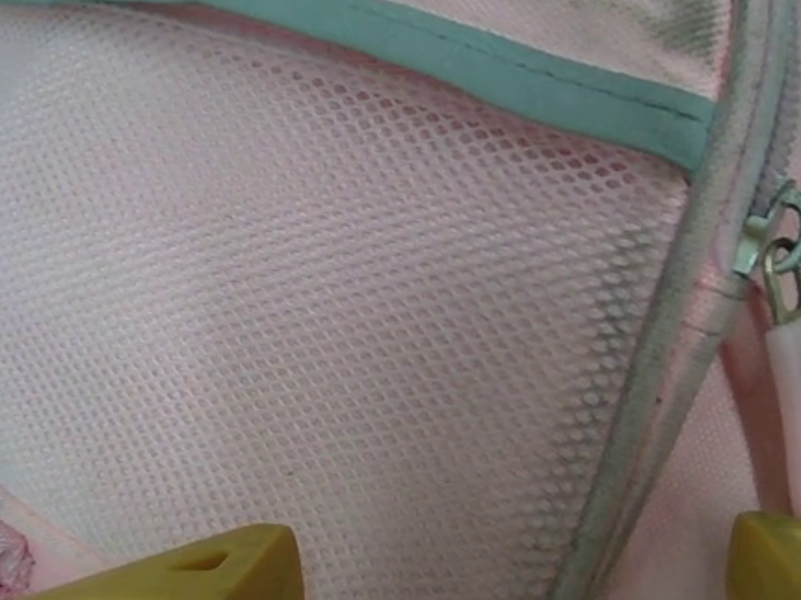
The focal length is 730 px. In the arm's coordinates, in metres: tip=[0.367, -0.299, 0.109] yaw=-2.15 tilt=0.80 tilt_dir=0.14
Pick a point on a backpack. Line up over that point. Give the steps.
Backpack: pixel (394, 333)
Going straight down, the gripper lands at: (541, 548)
Offset right in the picture ≈ -0.018 m
Offset up in the picture ≈ 0.029 m
Picture right, in the arm's axes = (cos(yaw), sin(yaw)) = (cos(-2.15), sin(-2.15)) = (-0.547, -0.837)
Picture up, in the arm's axes = (-sin(yaw), cos(yaw)) = (0.837, -0.547)
Move = offset right × picture right + offset up × picture up = -0.018 × (-0.547, -0.837) + 0.029 × (0.837, -0.547) = (0.034, -0.001) m
Goal = tip + move = (0.367, -0.299) + (0.034, -0.001) = (0.401, -0.300) m
Length of the move = √(0.034² + (-0.001)²) = 0.034 m
Lined up before moving (within 0.02 m)? 0.034 ≥ 0.02, so no
